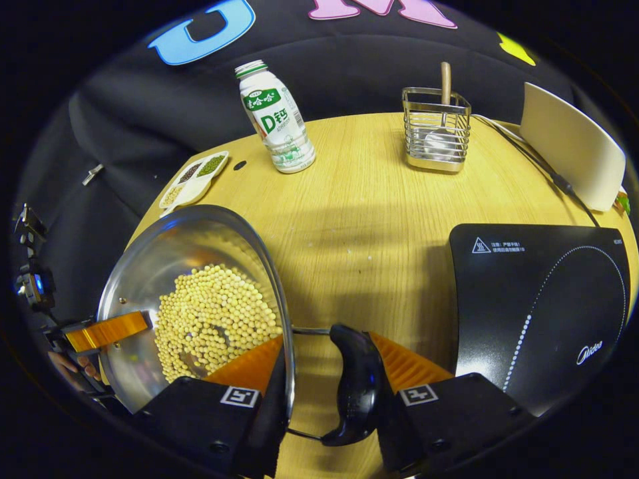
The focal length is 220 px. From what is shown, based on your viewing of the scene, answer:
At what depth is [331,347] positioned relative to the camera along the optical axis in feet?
0.478

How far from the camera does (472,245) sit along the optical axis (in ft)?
0.362

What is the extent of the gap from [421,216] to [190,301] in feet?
0.857

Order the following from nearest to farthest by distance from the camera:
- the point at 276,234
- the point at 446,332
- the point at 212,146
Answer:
1. the point at 446,332
2. the point at 276,234
3. the point at 212,146

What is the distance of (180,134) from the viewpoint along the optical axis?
0.467 m

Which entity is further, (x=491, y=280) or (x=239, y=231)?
(x=239, y=231)

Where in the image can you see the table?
(365, 206)

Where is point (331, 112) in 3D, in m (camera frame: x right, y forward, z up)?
(0.028, 0.449, 0.364)

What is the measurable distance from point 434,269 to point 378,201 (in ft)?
0.324

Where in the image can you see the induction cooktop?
(538, 313)

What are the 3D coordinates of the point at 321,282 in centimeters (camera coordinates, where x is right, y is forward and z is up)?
(0.1, 18.0, -4.2)

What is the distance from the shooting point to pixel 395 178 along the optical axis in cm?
22.9

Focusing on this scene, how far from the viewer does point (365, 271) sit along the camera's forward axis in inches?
6.84

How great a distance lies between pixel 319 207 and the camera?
0.766 feet

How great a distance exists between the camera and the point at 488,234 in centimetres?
11.0

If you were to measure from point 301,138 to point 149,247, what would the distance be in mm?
246

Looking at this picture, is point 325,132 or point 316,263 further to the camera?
point 325,132

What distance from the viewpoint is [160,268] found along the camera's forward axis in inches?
7.81

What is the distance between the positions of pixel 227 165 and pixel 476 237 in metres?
0.430
